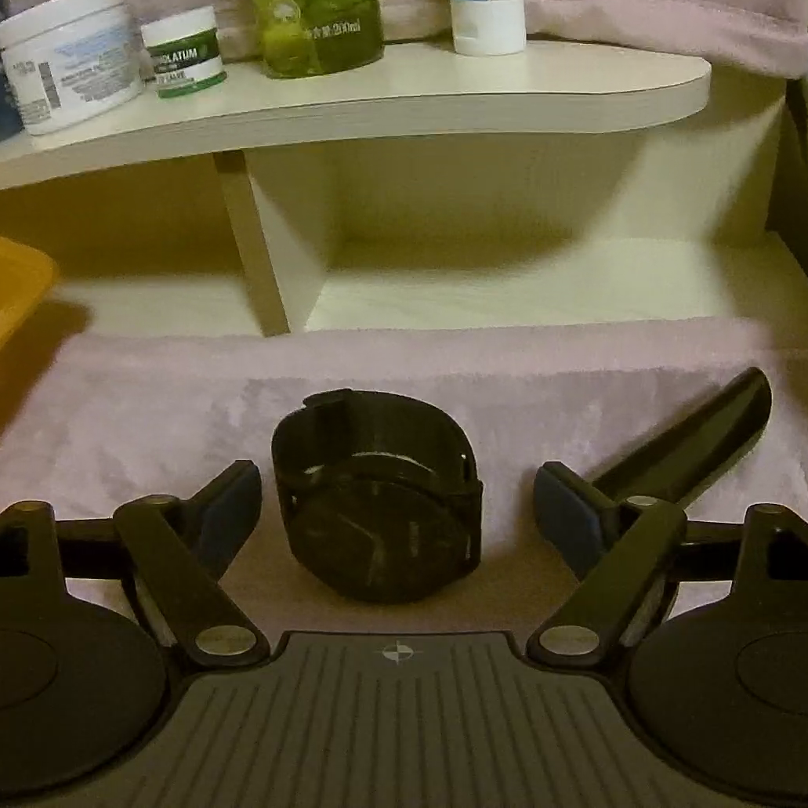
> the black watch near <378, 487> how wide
Roughly 0.047 m.
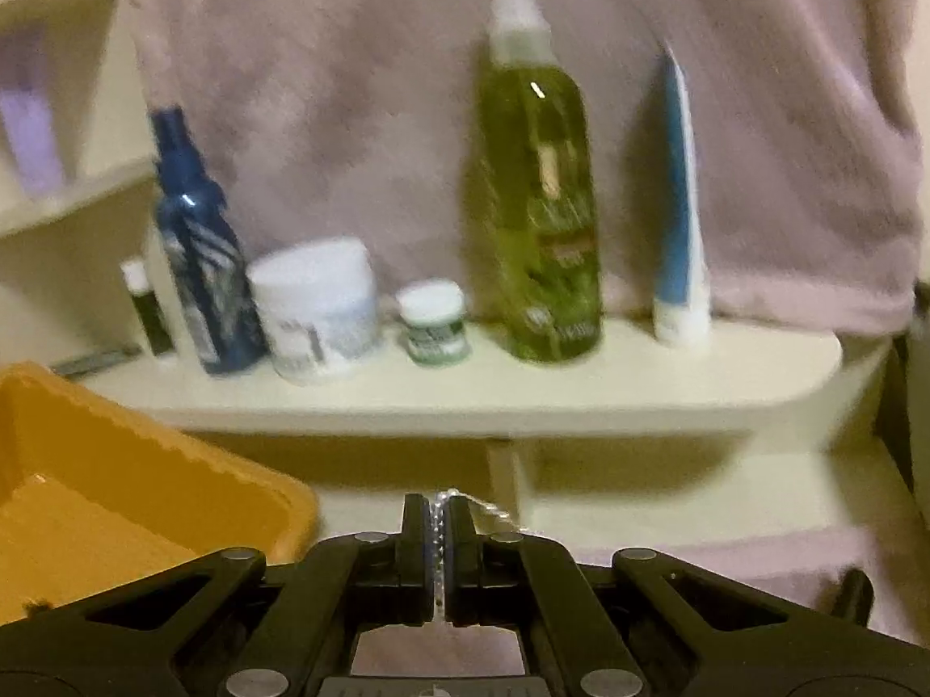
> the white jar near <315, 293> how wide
Roughly 0.060 m.
